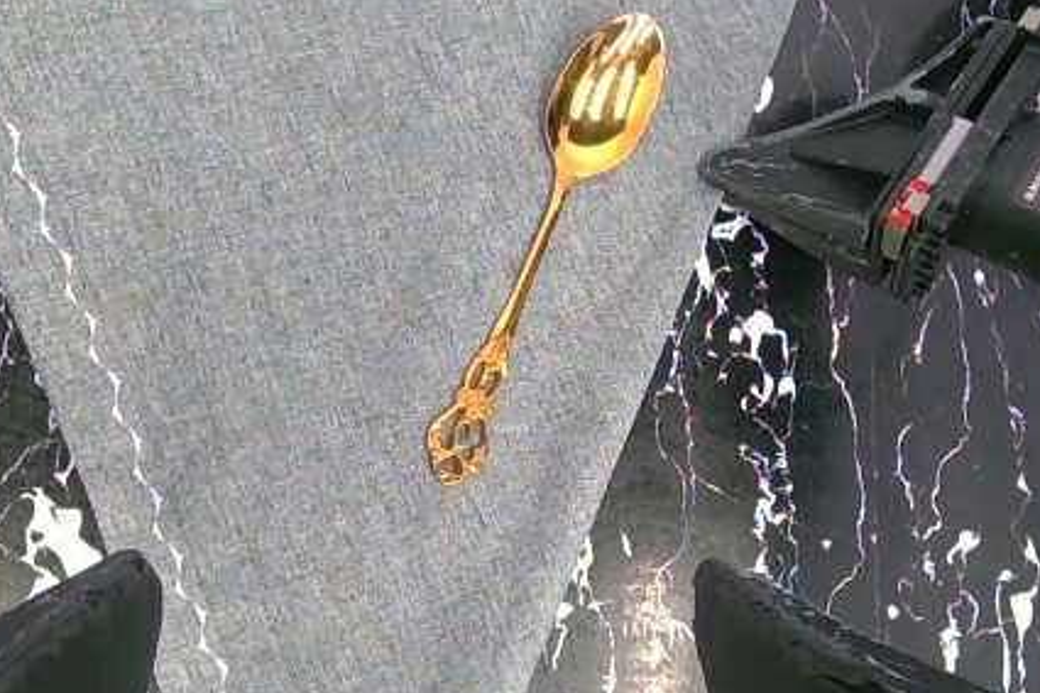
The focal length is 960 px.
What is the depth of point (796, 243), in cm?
40.8
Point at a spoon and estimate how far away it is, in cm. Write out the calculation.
Position in the image: (605, 89)
Edge pixels: (431, 457), (643, 15)
Apparent span = sqrt((643 - 431)^2 + (457 - 15)^2) = 490 px
Actual span ≈ 19.8 cm
Distance from the camera = focal length * actual span / apparent span = 960 * 19.8 / 490 = 38.8 cm
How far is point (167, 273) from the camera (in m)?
0.346
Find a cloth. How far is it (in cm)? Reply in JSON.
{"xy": [236, 89], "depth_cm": 35.8}
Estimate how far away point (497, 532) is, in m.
0.380
